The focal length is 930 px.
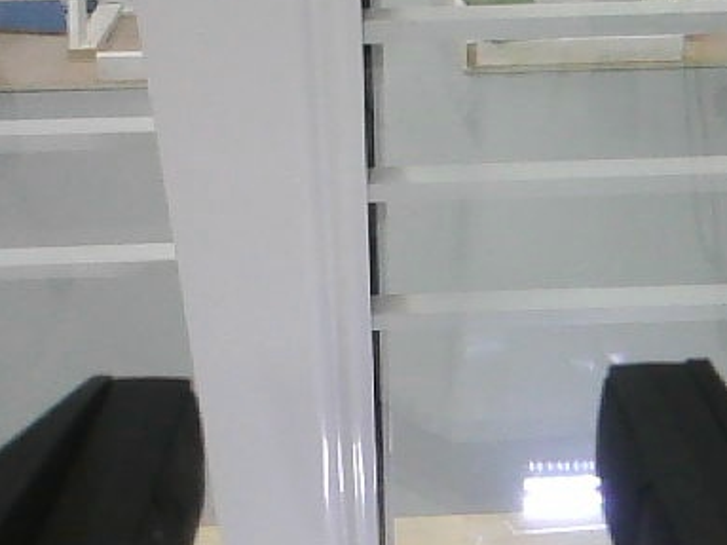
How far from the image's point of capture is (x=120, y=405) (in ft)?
0.354

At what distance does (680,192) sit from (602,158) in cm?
3.6

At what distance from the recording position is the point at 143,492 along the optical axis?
96 millimetres

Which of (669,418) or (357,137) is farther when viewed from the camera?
(357,137)

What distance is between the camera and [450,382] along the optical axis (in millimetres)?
455

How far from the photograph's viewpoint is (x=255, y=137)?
356 millimetres

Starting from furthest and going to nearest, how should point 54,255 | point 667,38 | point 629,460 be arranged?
point 54,255, point 667,38, point 629,460

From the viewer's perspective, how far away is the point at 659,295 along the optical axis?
1.357ft

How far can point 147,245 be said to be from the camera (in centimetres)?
44.8

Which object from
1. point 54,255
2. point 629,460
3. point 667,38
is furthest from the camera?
point 54,255

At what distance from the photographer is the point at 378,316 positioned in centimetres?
40.4

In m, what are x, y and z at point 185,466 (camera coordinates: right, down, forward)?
(-0.020, 0.021, 0.107)

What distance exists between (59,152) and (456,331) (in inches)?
7.76

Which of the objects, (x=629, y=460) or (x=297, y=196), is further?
(x=297, y=196)

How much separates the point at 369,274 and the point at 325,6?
0.118 meters

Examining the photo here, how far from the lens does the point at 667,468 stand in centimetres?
9.3

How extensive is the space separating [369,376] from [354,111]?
0.131 m

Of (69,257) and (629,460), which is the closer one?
(629,460)

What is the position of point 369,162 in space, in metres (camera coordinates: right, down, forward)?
(0.002, -0.044, 0.372)

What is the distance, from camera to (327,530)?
0.483 meters

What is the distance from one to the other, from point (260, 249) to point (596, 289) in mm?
149

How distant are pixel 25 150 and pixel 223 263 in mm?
113

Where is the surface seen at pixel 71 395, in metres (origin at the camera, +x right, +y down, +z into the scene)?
(-0.034, 0.014, 0.112)
